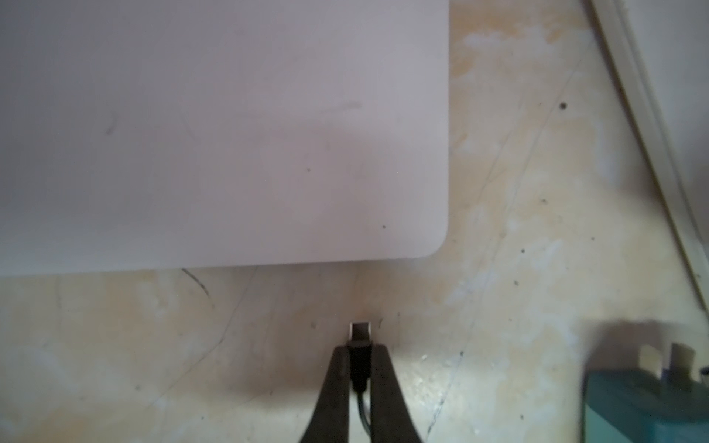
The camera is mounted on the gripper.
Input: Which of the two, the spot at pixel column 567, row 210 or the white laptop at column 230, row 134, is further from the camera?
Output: My answer is the spot at pixel column 567, row 210.
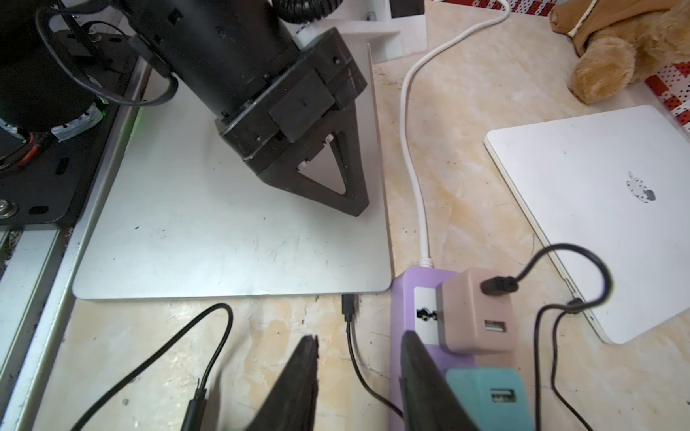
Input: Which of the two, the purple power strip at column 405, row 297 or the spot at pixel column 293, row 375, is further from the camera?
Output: My answer is the purple power strip at column 405, row 297.
